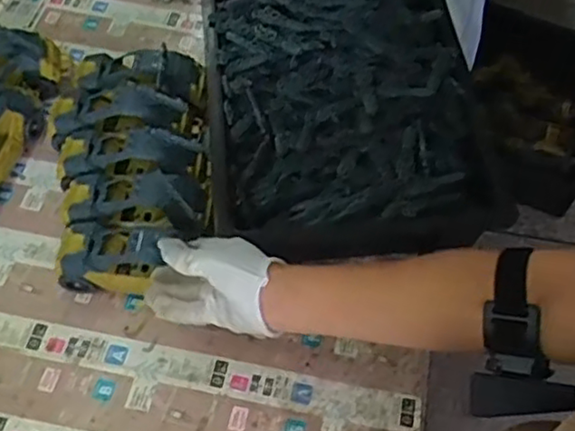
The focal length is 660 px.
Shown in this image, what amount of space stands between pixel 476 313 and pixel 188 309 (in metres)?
0.261

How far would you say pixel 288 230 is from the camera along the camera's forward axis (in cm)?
66.7

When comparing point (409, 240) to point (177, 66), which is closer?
point (409, 240)

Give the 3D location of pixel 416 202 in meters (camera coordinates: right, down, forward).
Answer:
(0.130, -0.013, 0.664)

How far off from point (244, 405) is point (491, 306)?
301 millimetres

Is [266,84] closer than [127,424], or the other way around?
[127,424]

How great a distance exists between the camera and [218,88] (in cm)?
72.4

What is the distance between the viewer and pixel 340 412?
65.5 centimetres

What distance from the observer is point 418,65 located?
2.340 ft

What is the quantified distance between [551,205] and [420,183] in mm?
944

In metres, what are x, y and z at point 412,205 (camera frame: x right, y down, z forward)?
(0.126, -0.011, 0.663)

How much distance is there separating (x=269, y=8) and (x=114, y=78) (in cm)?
20.2

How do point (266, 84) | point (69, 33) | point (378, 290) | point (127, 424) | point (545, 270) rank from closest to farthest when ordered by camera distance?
point (545, 270) < point (378, 290) < point (127, 424) < point (266, 84) < point (69, 33)

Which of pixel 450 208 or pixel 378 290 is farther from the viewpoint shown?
pixel 450 208

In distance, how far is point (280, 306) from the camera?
52.8 centimetres

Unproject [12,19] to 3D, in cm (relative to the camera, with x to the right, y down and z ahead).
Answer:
(-36.8, -26.3, 88.5)

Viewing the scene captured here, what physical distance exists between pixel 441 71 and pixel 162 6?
407 mm

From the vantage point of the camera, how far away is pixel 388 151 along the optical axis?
0.685 metres

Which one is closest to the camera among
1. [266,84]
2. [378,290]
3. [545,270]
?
[545,270]

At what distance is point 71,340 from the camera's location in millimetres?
681

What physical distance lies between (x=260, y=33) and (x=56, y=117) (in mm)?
250

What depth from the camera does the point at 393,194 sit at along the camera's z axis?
0.673 metres

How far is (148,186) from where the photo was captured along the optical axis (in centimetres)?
66.8
